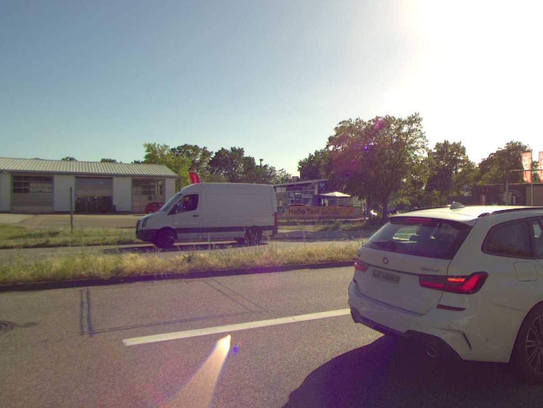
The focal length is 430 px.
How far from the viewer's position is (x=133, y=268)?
842 centimetres

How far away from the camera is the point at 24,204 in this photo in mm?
51288

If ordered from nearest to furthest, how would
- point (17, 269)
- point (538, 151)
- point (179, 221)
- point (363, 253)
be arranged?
point (363, 253) → point (17, 269) → point (179, 221) → point (538, 151)

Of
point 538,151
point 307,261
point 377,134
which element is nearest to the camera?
point 307,261

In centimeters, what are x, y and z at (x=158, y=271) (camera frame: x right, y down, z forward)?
(-209, 122, 840)

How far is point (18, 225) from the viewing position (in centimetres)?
2671

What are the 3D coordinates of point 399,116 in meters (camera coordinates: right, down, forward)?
(10.10, -6.66, 32.57)

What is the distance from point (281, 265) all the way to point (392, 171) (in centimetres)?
2312

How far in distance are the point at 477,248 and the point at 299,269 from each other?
20.0 feet

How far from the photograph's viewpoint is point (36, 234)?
884 inches

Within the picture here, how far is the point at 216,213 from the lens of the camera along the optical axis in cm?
1836

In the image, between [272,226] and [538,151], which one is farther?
[538,151]

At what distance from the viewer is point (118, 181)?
54.7 m

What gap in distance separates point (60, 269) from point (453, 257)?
272 inches

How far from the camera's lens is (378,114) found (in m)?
32.0

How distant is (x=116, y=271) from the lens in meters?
8.23

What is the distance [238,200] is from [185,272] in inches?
408

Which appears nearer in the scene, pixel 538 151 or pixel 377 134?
pixel 377 134

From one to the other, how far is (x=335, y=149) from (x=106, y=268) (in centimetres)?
2411

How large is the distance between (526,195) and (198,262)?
77016 mm

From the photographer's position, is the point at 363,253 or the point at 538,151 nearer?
the point at 363,253

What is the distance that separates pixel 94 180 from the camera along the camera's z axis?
54.0 metres

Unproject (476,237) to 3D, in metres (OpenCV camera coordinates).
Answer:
(1.71, 0.27, 3.37)
